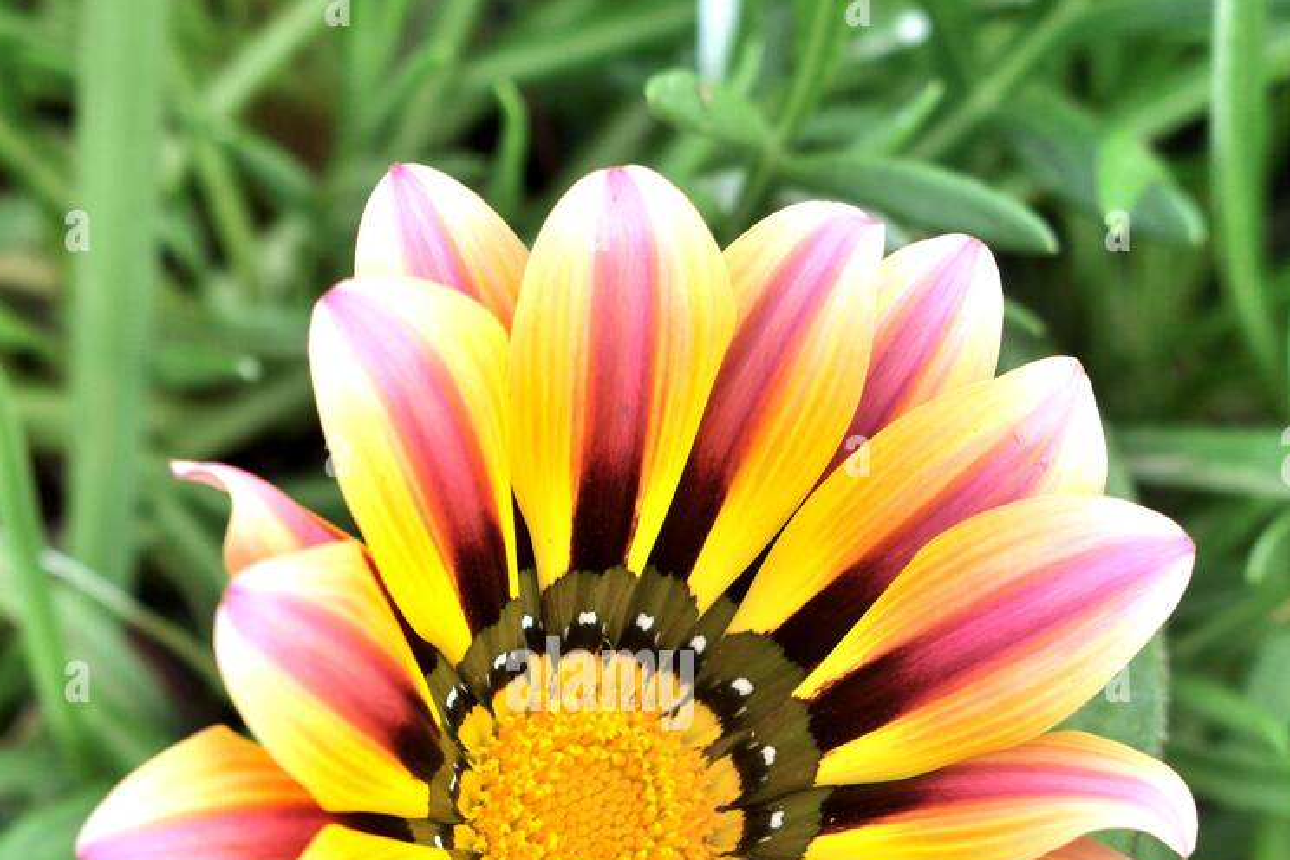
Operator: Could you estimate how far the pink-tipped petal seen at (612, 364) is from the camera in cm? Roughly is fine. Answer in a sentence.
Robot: It's 17 cm away.
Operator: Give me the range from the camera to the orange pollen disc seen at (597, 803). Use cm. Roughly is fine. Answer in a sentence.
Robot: It's about 19 cm away.
